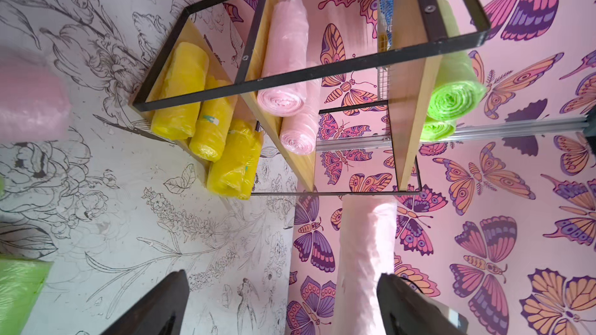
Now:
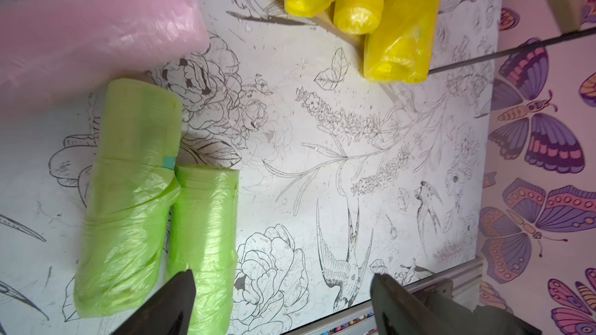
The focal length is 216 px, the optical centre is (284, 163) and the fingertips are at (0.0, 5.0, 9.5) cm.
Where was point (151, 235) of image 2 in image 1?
out of view
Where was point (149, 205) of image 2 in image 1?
out of view
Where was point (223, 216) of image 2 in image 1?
[9, 317]
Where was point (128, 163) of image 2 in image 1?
out of view
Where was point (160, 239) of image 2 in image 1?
out of view
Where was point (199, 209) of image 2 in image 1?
out of view
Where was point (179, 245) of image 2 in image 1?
out of view
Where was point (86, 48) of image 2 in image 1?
out of view
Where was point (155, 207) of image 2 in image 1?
out of view
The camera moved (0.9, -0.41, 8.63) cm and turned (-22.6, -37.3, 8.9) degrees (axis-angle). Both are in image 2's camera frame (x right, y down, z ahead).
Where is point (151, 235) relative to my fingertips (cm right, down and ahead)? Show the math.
Same point in image 1: out of view, so can't triangulate
Depth ≈ 14.9 cm
Right of the camera ≈ -9.2 cm
Down from the camera ≈ 4.7 cm
From the fingertips = (right, down, depth) − fingertips = (-9.2, 4.7, 14.9) − (0.0, 5.0, 9.5) = (-9.2, -0.3, 5.4) cm
Between the fingers? no
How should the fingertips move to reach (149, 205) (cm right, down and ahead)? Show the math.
Same point in image 1: out of view, so can't triangulate
Depth ≈ 14.5 cm
Right of the camera ≈ -9.1 cm
Down from the camera ≈ 2.6 cm
From the fingertips = (right, down, depth) − fingertips = (-9.1, 2.6, 14.5) − (0.0, 5.0, 9.5) = (-9.1, -2.4, 5.0) cm
Between the fingers? no
